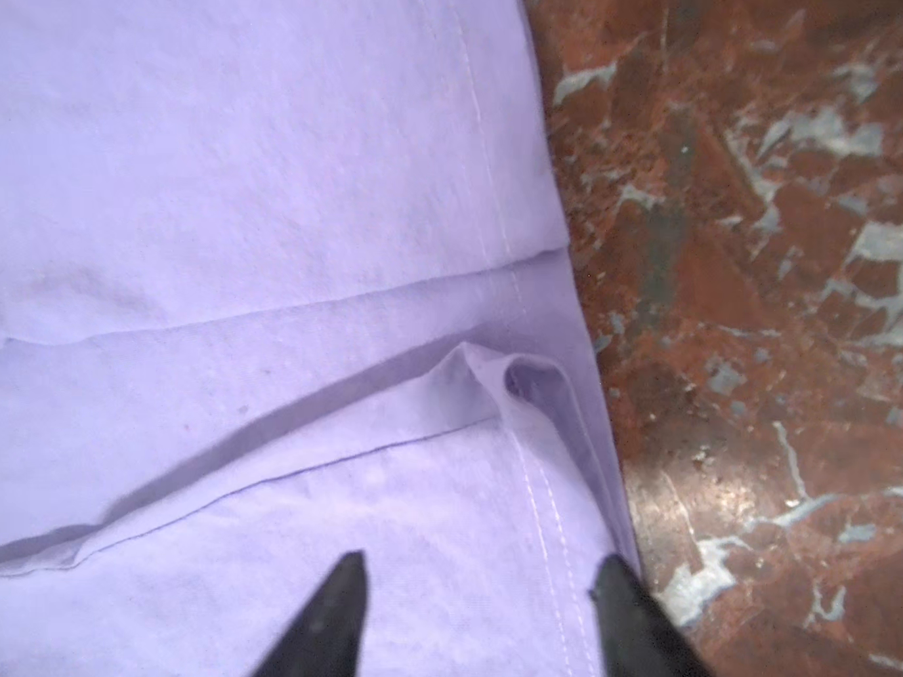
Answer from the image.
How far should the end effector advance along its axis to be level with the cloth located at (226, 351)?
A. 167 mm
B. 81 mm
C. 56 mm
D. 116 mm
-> C
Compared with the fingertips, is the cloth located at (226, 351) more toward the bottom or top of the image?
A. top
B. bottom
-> A
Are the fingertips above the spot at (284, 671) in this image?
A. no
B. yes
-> B
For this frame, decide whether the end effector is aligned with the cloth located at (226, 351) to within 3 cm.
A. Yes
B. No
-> B
